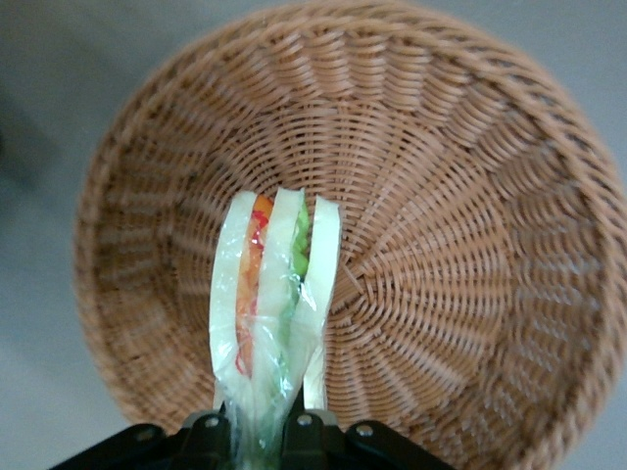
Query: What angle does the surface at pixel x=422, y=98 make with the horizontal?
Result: Around 61°
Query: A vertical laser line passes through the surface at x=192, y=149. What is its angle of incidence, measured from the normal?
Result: Around 58°
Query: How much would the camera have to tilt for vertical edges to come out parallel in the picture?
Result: Around 76°
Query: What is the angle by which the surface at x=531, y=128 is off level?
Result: Around 66°
